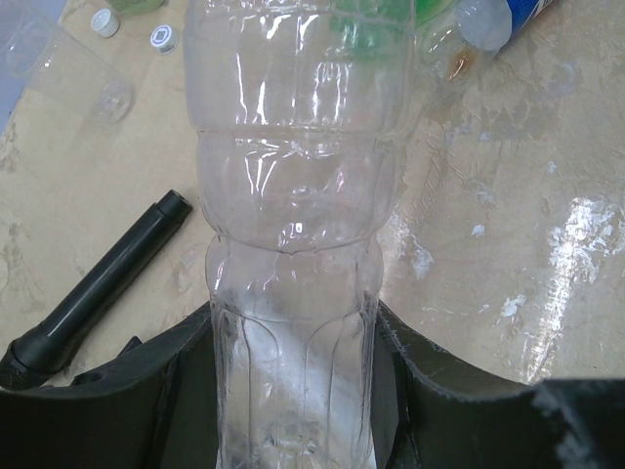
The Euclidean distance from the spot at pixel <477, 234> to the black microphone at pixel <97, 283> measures 32.9 centimetres.
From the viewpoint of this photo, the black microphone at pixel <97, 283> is 34.5 centimetres away.
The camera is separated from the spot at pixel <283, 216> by 8.5 centimetres.
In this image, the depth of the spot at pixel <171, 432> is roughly 8.3 centimetres.
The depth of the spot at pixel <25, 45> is 33.6 centimetres.
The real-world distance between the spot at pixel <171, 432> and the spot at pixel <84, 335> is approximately 34.3 centimetres.
